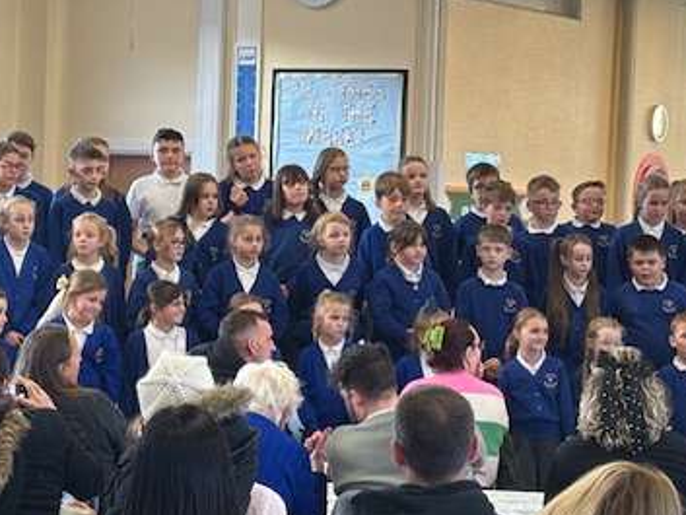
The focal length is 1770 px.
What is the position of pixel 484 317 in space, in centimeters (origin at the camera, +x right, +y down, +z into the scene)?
(69, 29, 857)

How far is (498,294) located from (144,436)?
542cm

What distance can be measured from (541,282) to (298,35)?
10.8ft

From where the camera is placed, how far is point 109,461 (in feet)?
17.6

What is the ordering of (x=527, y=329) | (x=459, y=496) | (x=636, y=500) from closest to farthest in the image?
1. (x=636, y=500)
2. (x=459, y=496)
3. (x=527, y=329)

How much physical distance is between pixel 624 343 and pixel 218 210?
7.07 feet

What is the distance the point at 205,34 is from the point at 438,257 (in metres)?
3.32

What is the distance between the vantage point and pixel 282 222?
898 centimetres

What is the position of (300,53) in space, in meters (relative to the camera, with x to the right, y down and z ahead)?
(-0.28, -1.35, 11.71)

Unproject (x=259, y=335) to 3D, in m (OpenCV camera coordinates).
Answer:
(-0.29, 0.27, 6.24)

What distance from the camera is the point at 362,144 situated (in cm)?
1158

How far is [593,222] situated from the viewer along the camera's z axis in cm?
954

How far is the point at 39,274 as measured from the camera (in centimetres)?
850

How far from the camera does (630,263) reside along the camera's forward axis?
8.72 meters

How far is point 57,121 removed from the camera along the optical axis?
12.5 m

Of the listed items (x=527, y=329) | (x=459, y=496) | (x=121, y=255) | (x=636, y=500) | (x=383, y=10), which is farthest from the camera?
(x=383, y=10)

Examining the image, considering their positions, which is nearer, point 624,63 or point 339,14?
point 339,14

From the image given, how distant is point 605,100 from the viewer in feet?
52.1

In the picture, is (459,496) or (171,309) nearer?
(459,496)

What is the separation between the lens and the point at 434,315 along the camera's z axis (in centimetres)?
742

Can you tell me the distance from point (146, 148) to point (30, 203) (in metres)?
3.79

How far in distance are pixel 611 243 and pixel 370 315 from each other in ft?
5.10

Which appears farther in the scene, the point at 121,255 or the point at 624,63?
the point at 624,63
